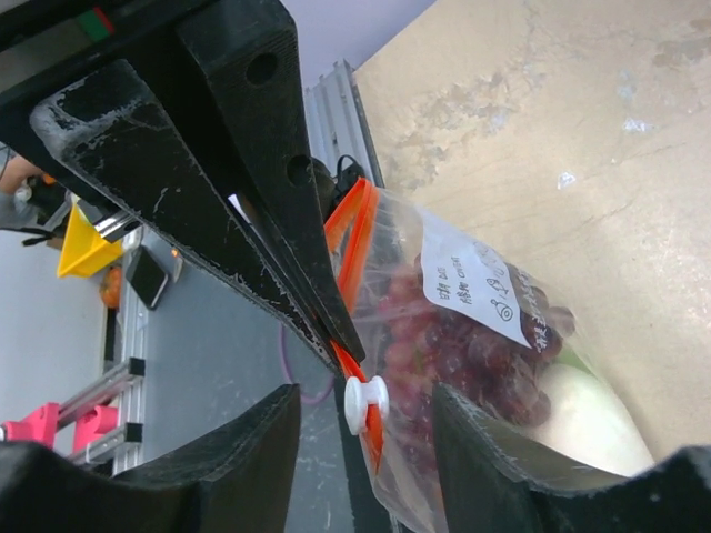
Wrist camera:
Operator: what is distance of the surface at (450, 252) to the camera
I need it in centimeters. Digits only.
Robot: 26.4
Operator: How far does the surface at (450, 252) sit from the surface at (459, 376) in centimeters? Digits only.
Robot: 6.9
Operator: Roughly how far is the surface at (251, 375) from the surface at (487, 174) in the actual scene in centimeters? Digits only.
Robot: 38.2
Operator: Of the surface at (70, 90) and the surface at (487, 174), which is a longer way from the camera?
Robot: surface at (487, 174)
Operator: In three-dimensional space, how far apart are the surface at (70, 90) and the surface at (310, 449) in centimeters? Digits only.
Robot: 49.0
